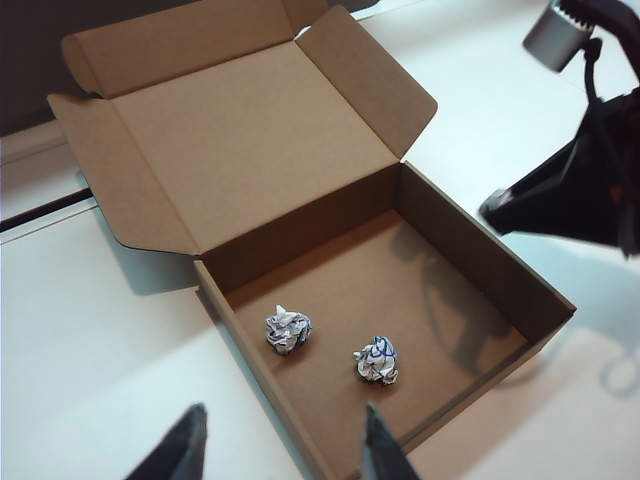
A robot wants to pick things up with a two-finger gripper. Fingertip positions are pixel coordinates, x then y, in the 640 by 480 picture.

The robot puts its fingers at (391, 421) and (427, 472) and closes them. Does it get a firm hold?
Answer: Yes

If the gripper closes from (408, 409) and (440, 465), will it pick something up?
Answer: Yes

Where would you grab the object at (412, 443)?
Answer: [[412, 417], [436, 454]]

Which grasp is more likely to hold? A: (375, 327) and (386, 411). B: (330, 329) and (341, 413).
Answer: A

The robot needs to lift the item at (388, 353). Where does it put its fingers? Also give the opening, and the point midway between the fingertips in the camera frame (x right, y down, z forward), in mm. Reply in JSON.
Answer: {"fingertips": [[343, 372], [407, 363]], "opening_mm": 49, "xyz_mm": [35, 95, 341]}

